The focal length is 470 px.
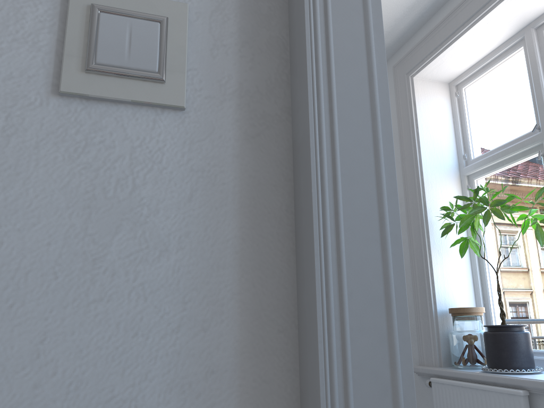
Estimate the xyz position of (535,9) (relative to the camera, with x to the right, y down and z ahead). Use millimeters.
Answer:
(1438, -1080, 2568)

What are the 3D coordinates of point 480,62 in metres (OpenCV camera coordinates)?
(1.35, -0.94, 3.05)

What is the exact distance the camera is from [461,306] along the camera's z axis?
291 centimetres

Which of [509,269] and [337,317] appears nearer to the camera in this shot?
[337,317]

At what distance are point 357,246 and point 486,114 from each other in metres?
2.95

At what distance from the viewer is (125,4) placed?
0.50 metres

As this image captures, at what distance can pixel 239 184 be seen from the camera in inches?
19.7

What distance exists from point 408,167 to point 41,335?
303cm

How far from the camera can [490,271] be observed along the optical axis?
2931mm

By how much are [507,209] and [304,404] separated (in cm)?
253

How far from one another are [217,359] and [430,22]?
3.15 m

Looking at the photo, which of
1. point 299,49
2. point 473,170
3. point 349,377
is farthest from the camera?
point 473,170

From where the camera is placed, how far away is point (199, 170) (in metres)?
0.49

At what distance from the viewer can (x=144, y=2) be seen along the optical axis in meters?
0.51

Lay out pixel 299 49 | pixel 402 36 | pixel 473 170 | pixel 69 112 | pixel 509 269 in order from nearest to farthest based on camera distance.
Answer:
pixel 69 112, pixel 299 49, pixel 509 269, pixel 473 170, pixel 402 36

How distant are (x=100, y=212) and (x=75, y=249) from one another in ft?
0.14

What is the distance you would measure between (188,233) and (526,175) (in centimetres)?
273

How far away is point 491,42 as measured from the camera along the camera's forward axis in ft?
9.39

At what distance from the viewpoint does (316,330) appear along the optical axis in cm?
44

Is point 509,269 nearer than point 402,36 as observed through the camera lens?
Yes

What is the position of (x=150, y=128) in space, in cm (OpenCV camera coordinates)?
(-13, -8, 49)

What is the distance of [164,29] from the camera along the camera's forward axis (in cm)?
50

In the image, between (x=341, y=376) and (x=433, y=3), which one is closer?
(x=341, y=376)
